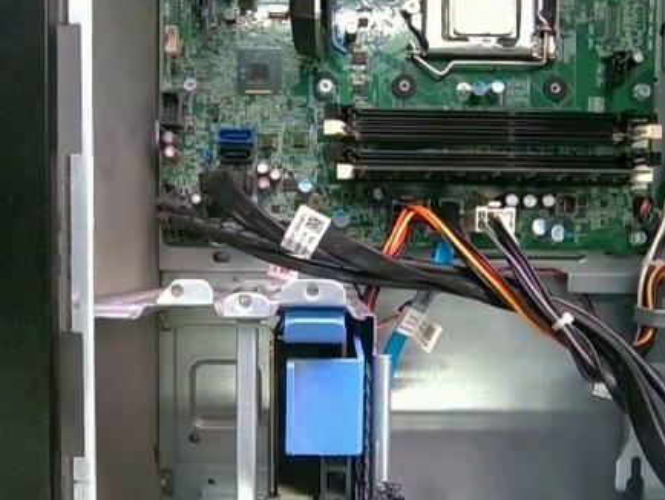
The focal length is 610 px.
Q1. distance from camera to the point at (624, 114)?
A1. 297 mm

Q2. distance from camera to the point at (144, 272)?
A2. 280 mm

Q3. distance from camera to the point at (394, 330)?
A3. 269 mm

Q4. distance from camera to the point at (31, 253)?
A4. 143 mm

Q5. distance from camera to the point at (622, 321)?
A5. 316 mm

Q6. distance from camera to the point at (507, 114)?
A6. 300 mm

